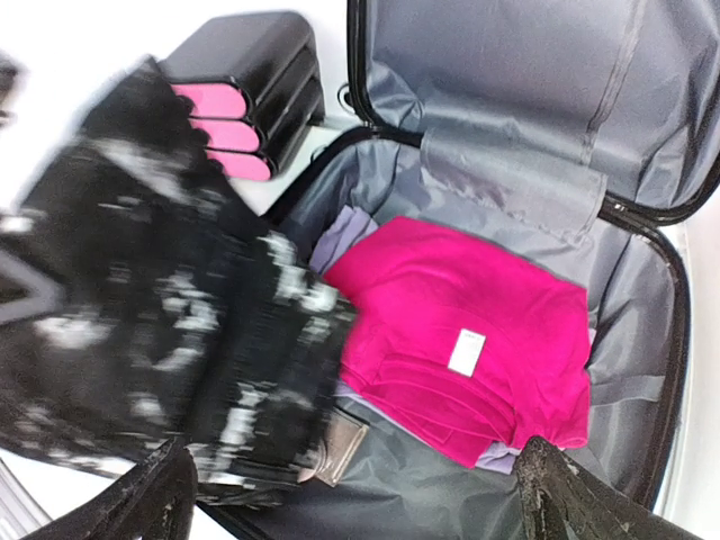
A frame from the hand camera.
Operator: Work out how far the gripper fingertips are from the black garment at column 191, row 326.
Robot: 15.6 cm
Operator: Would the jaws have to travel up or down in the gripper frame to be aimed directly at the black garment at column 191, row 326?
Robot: down
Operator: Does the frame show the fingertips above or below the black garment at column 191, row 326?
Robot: below
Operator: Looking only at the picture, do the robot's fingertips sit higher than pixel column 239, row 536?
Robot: yes
